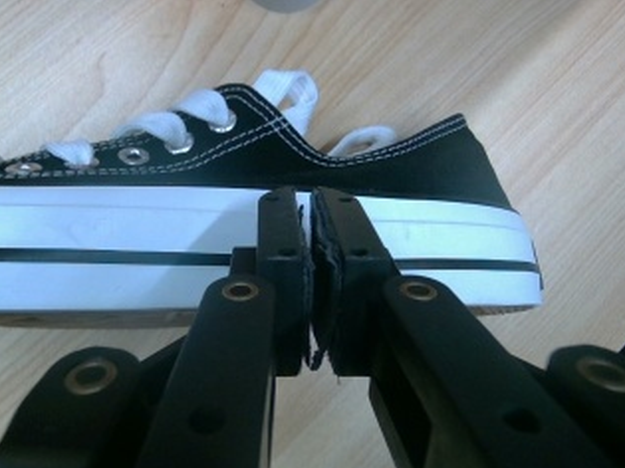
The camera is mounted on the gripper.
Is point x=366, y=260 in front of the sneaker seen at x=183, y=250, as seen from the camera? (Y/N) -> Y.
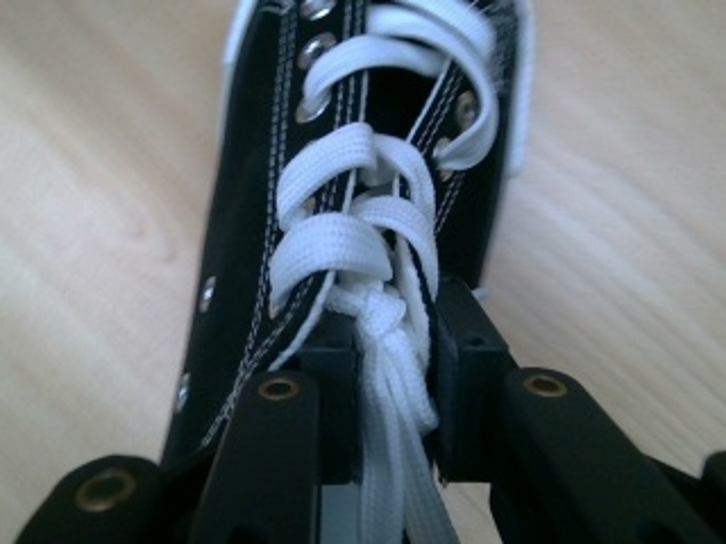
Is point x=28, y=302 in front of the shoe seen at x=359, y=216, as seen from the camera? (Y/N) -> N.
